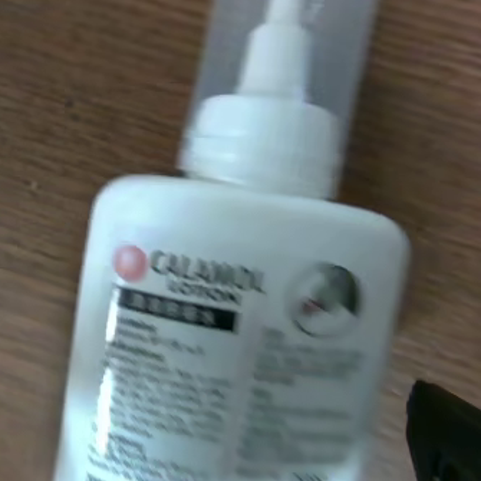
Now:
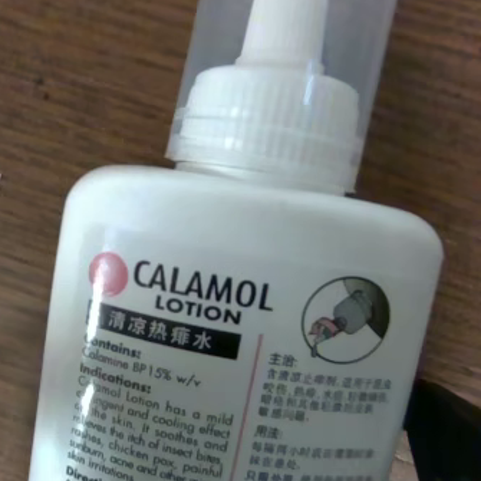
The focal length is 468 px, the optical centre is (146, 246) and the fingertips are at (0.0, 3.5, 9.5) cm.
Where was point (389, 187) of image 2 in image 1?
[372, 194]
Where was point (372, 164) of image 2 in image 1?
[358, 174]
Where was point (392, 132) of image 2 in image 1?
[373, 147]
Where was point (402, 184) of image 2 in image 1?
[383, 191]
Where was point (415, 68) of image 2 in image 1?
[390, 93]
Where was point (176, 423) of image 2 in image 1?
[186, 386]
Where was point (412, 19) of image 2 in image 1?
[388, 52]
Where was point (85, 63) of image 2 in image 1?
[108, 89]
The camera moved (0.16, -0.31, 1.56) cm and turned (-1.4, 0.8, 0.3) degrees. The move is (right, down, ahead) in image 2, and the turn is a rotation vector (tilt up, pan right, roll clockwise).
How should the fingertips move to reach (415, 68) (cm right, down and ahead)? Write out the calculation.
In image 1: (390, 93)
Lens distortion: small
Without the rotation = (390, 93) rotated by (1.4, -0.8, -0.3) degrees = (383, 80)
Parallax in x = 383 - 415 = -32 px
Pixels from centre = 383 - 146 = 237 px
Depth = (focal length * move right - pixels from centre * move ahead) / parallax = (468 * 0.16 - 237 * 1.56) / (-32) = (74.88 - 369.72) / (-32) = -294.84 / (-32) = 9.2 cm
Right of the camera = (x - centre x) * depth / focal length = (415 - 146) * 9.2 / 468 = 5.3 cm
Down from the camera = (y - centre y) * depth / focal length = (68 - 246) * 9.2 / 468 = -3.5 cm
Offset = (right, down, depth) - fingertips = (5.3, -3.5, 9.2) - (0.0, 3.5, 9.5) = (5.3, -7.0, -0.3) cm
Between the fingers? no
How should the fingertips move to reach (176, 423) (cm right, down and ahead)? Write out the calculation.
In image 1: (186, 386)
Lens distortion: small
Without the rotation = (186, 386) rotated by (1.4, -0.8, -0.3) degrees = (180, 373)
Parallax in y = 373 - 423 = -50 px
Pixels from centre = 373 - 246 = 127 px
Depth = (focal length * move down - pixels from centre * move ahead) / parallax = (468 * (-0.31) - 127 * 1.56) / (-50) = (-145.08 - 198.12) / (-50) = -343.2 / (-50) = 6.9 cm
Right of the camera = (x - centre x) * depth / focal length = (176 - 146) * 6.9 / 468 = 0.4 cm
Down from the camera = (y - centre y) * depth / focal length = (423 - 246) * 6.9 / 468 = 2.6 cm
Offset = (right, down, depth) - fingertips = (0.4, 2.6, 6.9) - (0.0, 3.5, 9.5) = (0.4, -0.9, -2.6) cm
Between the fingers? no
